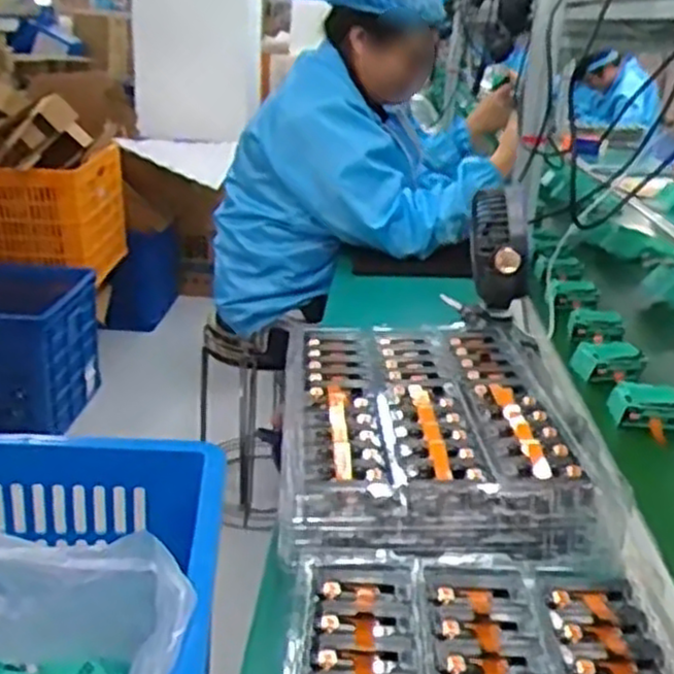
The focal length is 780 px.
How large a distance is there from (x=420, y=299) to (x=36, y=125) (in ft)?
4.72

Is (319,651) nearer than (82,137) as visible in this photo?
Yes

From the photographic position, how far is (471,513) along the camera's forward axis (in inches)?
24.62

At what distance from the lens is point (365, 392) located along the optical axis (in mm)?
800

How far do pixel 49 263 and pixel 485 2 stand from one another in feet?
5.26

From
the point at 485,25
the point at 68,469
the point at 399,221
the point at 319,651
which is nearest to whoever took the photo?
the point at 319,651

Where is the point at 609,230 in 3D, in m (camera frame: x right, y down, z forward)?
(0.580, -0.227, 1.670)

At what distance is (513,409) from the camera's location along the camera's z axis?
742mm

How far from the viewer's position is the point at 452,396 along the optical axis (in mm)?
792

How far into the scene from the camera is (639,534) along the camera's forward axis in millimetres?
627

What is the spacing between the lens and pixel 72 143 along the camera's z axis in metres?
2.36

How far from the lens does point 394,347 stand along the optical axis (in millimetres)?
906

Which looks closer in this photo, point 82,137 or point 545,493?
point 545,493

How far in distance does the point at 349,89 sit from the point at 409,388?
33.55 inches

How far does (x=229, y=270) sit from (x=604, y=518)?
1111 mm

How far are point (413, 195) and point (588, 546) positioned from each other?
99.2cm

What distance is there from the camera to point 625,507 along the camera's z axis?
2.081 ft

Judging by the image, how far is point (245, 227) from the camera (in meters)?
1.61

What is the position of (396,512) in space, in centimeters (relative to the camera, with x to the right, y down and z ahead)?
(4.8, 14.1, 62.6)

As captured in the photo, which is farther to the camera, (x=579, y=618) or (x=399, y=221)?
(x=399, y=221)

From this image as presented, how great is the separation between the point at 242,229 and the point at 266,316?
8.03 inches

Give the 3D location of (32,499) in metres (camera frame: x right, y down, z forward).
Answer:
(-0.282, 0.151, 0.725)

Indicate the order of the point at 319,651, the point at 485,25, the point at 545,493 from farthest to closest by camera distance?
1. the point at 485,25
2. the point at 545,493
3. the point at 319,651
